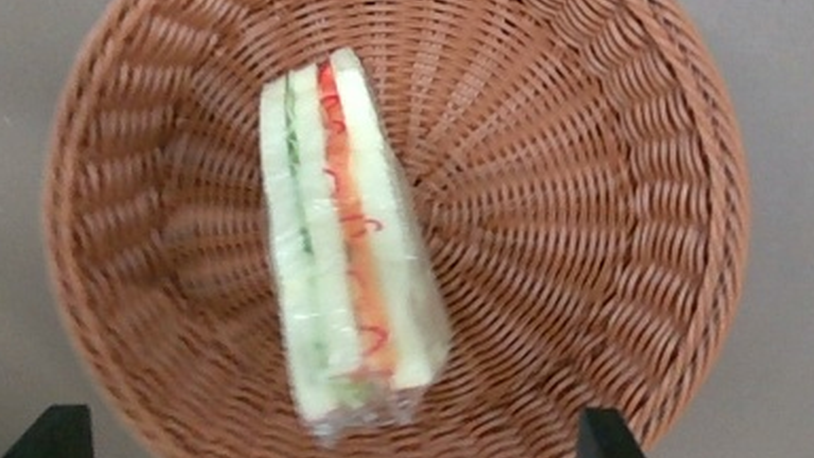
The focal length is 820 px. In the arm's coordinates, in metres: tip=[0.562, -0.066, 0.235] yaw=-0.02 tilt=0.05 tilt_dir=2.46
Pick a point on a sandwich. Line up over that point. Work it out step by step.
Sandwich: at (348, 253)
Where the gripper would land: (380, 252)
Gap right in the image ≈ -0.012 m
Gap up in the image ≈ -0.001 m
Image right, in the arm's axes = (cos(yaw), sin(yaw)) = (cos(-0.02), sin(-0.02)) = (1.000, -0.020)
Image up, in the arm's axes = (-sin(yaw), cos(yaw)) = (0.020, 1.000)
Move = gap right * image right + gap up * image up = -0.012 * (1.000, -0.020) + (-0.001) * (0.020, 1.000) = (-0.012, -0.001) m
New position = tip + move = (0.562, -0.066) + (-0.012, -0.001) = (0.550, -0.067) m
Length of the move = sqrt((-0.012)^2 + (-0.001)^2) = 0.012 m
Lined up already (within 0.02 m)? 0.012 < 0.02, so yes
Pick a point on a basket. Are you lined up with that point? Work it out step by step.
Basket: at (609, 168)
Where the gripper would land: (380, 252)
Gap right in the image ≈ 0.100 m
Gap up in the image ≈ 0.017 m
Image right, in the arm's axes = (cos(yaw), sin(yaw)) = (cos(-0.02), sin(-0.02)) = (1.000, -0.020)
Image up, in the arm's axes = (-sin(yaw), cos(yaw)) = (0.020, 1.000)
Move = gap right * image right + gap up * image up = 0.100 * (1.000, -0.020) + 0.017 * (0.020, 1.000) = (0.100, 0.015) m
New position = tip + move = (0.562, -0.066) + (0.100, 0.015) = (0.662, -0.051) m
Length of the move = sqrt(0.100^2 + 0.015^2) = 0.101 m
Lined up (within 0.02 m)? 0.101 >= 0.02, so no
